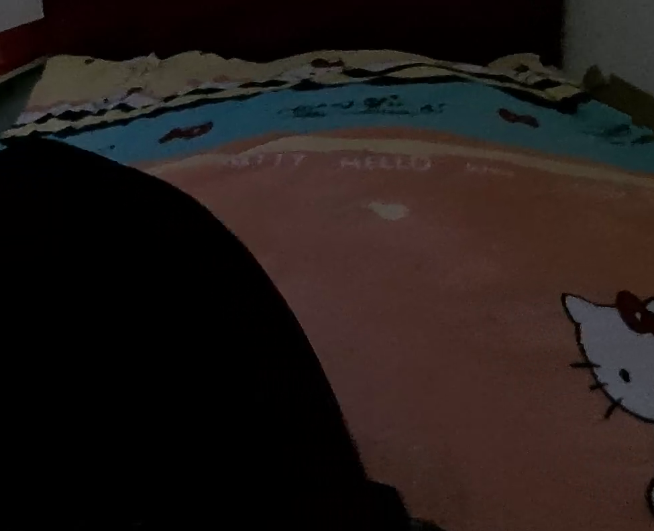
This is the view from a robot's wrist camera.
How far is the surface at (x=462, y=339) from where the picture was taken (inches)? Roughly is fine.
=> 10
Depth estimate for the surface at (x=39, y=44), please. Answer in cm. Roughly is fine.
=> 92
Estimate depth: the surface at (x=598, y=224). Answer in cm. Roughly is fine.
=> 40
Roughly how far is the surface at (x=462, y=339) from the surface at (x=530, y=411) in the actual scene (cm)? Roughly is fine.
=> 7
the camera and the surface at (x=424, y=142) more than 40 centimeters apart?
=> Yes
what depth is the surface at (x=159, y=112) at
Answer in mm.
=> 701
